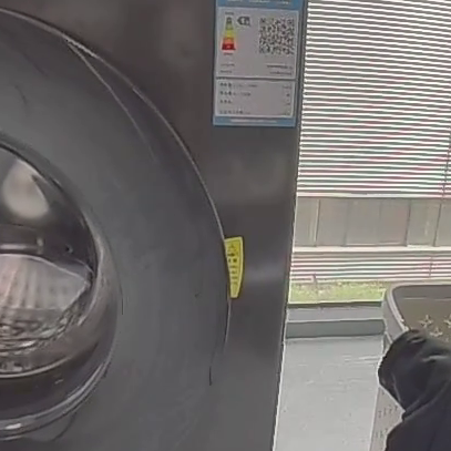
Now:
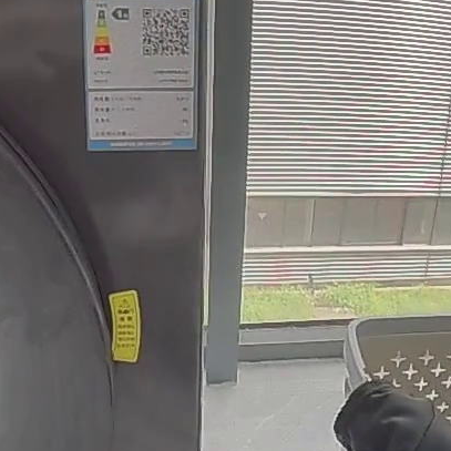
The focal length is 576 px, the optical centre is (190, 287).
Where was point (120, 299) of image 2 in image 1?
[230, 243]
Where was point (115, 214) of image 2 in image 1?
[223, 179]
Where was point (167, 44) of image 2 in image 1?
[278, 46]
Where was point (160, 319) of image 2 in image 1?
[257, 263]
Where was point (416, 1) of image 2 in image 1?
[434, 9]
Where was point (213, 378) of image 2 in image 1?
hidden
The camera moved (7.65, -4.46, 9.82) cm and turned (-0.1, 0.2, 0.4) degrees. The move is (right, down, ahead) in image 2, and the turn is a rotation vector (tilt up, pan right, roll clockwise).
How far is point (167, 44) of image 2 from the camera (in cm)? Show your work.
In image 1: (278, 46)
Lens distortion: too large to triangulate
Depth by eye ≈ 32.0 cm
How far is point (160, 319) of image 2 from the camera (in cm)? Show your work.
In image 1: (257, 263)
Lens distortion: small
With the camera's turn undone = (257, 263) rotated by (0.1, -0.2, -0.4) degrees = (255, 262)
Disparity in x = 255 - 160 = 95 px
Pixels from centre = 255 - 190 = 65 px
Depth = (focal length * move right - pixels from centre * move ahead) / disparity = (576 * 7.65 - 65 * 9.82) / 95 = (4406.4 - 638.3) / 95 = 3768.1 / 95 = 39.7 cm
